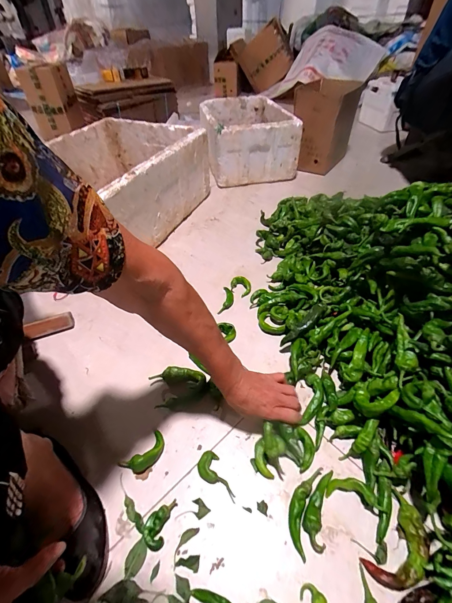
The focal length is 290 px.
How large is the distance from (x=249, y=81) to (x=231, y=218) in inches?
76.13

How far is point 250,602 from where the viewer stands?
37.0 centimetres

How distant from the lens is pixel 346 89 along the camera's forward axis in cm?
115.7

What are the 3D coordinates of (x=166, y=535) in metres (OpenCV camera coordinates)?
(-0.086, 0.340, 0.421)

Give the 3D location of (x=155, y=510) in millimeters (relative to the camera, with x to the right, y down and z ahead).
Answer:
(-107, 317, 438)

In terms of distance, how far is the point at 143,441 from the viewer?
51.7 centimetres

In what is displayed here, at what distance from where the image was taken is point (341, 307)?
0.642 metres

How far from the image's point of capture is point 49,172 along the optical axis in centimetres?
22.2

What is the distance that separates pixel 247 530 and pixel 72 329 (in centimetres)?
55.5

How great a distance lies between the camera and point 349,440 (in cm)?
50.5

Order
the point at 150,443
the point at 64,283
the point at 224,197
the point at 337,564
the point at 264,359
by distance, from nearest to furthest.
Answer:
1. the point at 64,283
2. the point at 337,564
3. the point at 150,443
4. the point at 264,359
5. the point at 224,197

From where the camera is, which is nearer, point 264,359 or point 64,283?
point 64,283

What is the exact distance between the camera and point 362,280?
64.9 cm

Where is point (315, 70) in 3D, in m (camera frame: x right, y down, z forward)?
(0.613, -1.574, 1.971)

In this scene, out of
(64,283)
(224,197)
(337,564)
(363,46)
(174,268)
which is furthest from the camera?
(363,46)

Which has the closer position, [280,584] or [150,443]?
[280,584]

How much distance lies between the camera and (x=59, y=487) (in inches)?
16.08

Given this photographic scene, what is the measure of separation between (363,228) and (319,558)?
65.7cm

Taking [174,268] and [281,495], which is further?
[281,495]

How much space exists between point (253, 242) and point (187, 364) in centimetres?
48.6

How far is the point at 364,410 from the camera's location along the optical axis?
46.6cm

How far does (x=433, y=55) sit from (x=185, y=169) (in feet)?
3.019

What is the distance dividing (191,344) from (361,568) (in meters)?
0.378
